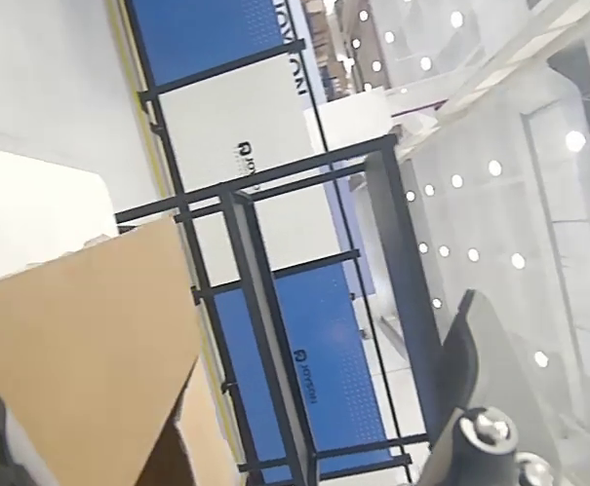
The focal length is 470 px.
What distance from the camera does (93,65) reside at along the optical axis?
241.4 centimetres

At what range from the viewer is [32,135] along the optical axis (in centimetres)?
171.7

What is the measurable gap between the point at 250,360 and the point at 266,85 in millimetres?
1812

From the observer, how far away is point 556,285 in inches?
243.36

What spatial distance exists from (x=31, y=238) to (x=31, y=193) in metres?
0.054

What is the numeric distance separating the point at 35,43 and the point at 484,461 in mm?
2312

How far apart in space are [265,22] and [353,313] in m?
1.915

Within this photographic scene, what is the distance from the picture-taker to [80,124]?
6.913 ft

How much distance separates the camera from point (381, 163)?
3.188ft

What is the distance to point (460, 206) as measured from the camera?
755.2 centimetres

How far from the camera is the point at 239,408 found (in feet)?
10.433

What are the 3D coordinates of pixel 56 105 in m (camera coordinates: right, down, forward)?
(-1.028, -0.600, 1.937)

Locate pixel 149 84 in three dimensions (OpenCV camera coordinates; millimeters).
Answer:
(-943, -1038, 3014)

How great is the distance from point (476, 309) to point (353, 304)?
300.2 cm

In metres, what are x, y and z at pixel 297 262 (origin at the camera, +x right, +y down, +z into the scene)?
(0.017, 0.129, 3.091)

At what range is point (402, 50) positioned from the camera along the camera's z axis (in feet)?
22.586

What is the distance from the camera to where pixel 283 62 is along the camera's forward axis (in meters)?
3.011
